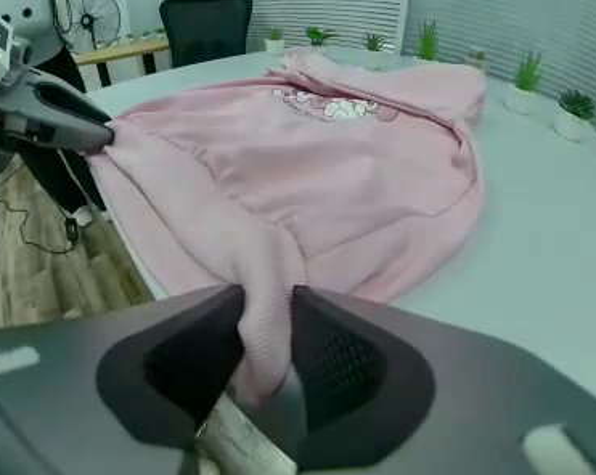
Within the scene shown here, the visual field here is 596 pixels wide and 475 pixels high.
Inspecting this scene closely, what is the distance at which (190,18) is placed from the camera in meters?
0.856

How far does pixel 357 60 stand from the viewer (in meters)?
0.580

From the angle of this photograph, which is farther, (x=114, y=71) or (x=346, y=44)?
(x=114, y=71)

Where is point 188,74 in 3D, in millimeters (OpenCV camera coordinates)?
(-247, -358, 428)

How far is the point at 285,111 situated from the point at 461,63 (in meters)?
0.869

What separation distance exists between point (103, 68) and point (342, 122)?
1977 mm

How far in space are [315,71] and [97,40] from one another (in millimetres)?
3150

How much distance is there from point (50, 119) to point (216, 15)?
4.312ft

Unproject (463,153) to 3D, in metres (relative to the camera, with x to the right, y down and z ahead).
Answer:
(0.155, -0.069, 0.194)

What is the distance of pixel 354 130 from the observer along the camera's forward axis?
0.754 ft

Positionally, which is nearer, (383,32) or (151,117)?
(151,117)

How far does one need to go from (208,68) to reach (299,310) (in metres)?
0.608

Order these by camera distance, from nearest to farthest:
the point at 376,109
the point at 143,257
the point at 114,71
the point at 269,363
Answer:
1. the point at 269,363
2. the point at 143,257
3. the point at 376,109
4. the point at 114,71

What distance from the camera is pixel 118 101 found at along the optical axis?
1.026 feet

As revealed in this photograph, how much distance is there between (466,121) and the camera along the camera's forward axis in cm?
24.9

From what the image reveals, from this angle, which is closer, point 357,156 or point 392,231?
point 392,231

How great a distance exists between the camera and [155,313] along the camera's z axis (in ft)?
0.256

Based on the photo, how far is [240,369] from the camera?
114mm

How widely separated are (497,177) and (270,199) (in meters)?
0.224

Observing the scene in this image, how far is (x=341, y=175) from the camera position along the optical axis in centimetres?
16.6

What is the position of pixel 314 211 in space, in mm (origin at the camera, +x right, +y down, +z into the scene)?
(10, -16, 146)

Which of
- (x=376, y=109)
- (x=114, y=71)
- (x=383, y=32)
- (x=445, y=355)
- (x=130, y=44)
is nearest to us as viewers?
(x=445, y=355)

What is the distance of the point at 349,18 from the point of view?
29.78 inches
